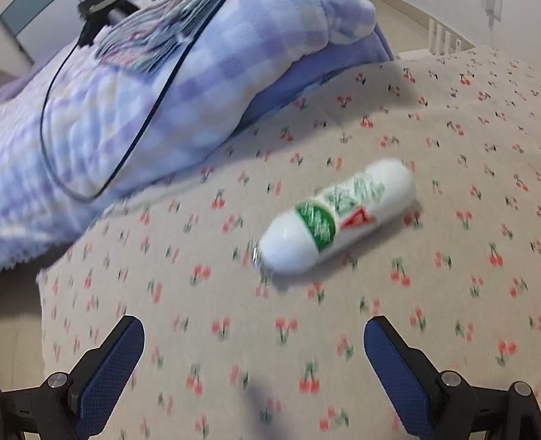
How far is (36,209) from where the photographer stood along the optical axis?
13.79 inches

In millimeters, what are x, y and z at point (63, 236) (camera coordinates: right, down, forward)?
(-340, 22, 392)

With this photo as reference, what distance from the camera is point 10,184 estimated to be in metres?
0.33

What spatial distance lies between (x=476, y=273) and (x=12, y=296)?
1333 millimetres

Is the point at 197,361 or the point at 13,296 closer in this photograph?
the point at 197,361

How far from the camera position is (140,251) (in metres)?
0.24

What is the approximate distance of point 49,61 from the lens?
1.20 meters

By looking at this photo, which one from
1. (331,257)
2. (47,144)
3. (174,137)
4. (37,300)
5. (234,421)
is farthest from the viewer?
(37,300)

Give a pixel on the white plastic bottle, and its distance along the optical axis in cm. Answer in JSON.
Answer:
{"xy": [335, 216], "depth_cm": 17.3}

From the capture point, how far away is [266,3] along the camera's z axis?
7.21 inches

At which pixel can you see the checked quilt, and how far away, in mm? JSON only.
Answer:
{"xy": [115, 111], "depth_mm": 258}

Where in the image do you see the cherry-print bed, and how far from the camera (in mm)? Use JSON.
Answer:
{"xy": [499, 167], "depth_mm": 197}

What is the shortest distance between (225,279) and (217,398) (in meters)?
0.09

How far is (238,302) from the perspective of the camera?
0.20 meters

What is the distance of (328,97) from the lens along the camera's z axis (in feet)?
0.91

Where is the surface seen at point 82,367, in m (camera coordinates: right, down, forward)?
(-0.053, 0.040, 0.061)

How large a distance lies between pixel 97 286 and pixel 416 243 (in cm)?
27.9

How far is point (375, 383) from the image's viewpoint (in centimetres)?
14.4

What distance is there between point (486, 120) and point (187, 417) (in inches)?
14.66

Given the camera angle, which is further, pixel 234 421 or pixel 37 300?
pixel 37 300
